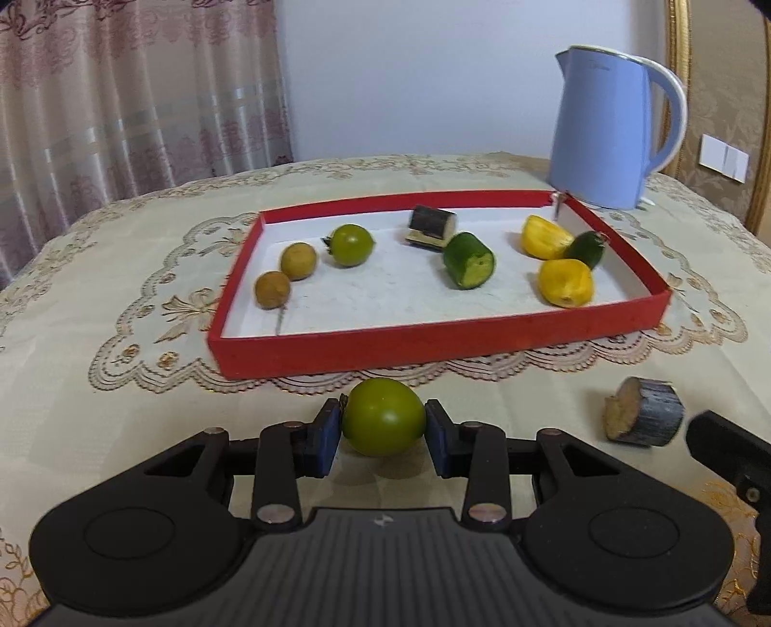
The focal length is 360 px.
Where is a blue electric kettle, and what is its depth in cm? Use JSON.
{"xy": [603, 162], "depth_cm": 39.1}
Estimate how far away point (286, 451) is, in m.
0.08
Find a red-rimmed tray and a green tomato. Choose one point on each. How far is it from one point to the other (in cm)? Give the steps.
Red-rimmed tray: at (392, 310), depth: about 24.7 cm
Green tomato: at (384, 416), depth: about 13.0 cm
Difference in the image plane: about 4.3 cm
Depth difference = 24.7 - 13.0 = 11.7 cm
Total distance = sqrt(difference in the image plane^2 + depth difference^2) = sqrt(4.3^2 + 11.7^2) = 12.5 cm
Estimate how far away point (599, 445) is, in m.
0.16
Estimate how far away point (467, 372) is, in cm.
20.4
